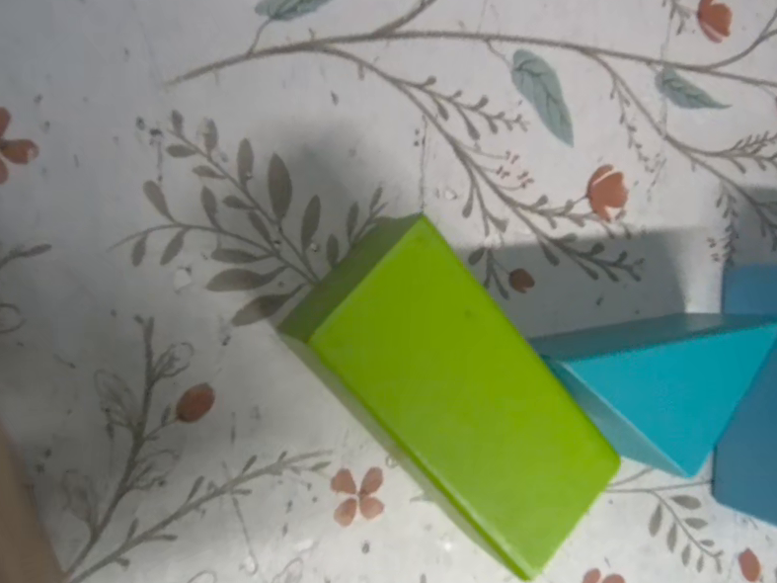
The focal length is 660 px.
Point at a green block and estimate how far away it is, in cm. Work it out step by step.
Location: (403, 336)
Edges: (399, 455), (521, 337)
Size in the image = sqrt((521 - 399)**2 + (455 - 337)**2) = 170 px
Real size ~ 2.9 cm
Depth = focal length * real size / size in the image = 660 * 2.9 / 170 = 11.3 cm
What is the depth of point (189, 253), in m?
0.12
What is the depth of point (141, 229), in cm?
12.2
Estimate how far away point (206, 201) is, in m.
0.13
